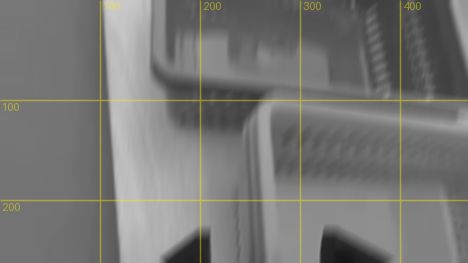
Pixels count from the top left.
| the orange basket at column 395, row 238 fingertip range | 12.0 centimeters. |
